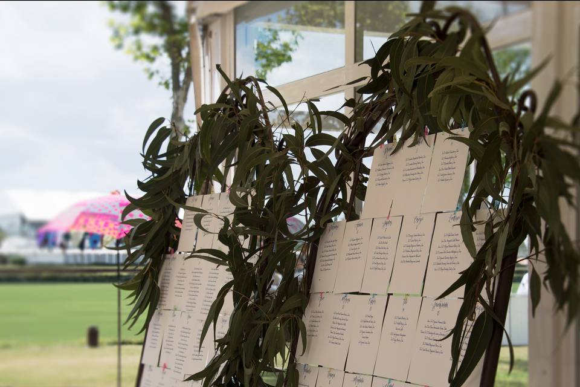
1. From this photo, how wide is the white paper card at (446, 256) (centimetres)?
10 cm.
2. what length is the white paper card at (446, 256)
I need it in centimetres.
20 cm.
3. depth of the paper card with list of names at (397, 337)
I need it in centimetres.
229 cm.
